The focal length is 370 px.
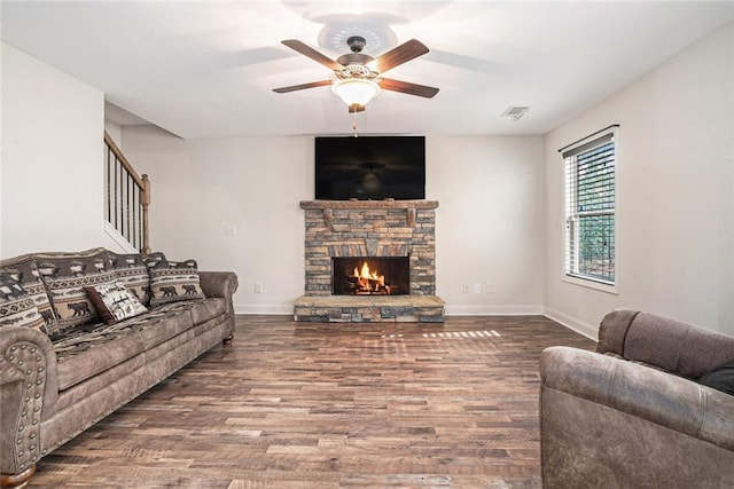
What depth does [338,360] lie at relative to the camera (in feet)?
10.9

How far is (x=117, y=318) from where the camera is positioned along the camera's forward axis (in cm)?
276

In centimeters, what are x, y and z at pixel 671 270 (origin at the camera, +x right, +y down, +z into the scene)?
(241, 21, 291)

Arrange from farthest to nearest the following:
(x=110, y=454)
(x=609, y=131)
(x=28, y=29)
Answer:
(x=609, y=131), (x=28, y=29), (x=110, y=454)

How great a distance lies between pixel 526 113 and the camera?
418 cm

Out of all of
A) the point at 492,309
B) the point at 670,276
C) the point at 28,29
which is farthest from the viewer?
the point at 492,309

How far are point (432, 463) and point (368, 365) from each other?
4.59 feet

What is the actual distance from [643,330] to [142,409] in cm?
298

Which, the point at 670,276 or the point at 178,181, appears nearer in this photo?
the point at 670,276

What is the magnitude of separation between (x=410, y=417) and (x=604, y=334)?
1.21 meters

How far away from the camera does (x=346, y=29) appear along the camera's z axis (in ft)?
8.03

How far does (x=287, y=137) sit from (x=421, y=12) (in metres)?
3.31

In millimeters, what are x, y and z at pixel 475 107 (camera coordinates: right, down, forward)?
(1165, -1480, 3961)

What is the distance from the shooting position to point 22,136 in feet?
9.32

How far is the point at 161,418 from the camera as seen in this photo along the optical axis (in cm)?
227

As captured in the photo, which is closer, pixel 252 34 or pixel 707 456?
pixel 707 456

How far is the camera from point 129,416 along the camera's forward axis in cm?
230

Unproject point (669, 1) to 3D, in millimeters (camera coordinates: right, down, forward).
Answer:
(1761, -1417, 2146)

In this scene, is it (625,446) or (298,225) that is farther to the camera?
(298,225)

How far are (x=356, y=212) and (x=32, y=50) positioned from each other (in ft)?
11.6

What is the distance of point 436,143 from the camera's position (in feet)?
17.0

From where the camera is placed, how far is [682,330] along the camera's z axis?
175cm

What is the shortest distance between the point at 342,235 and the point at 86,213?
114 inches
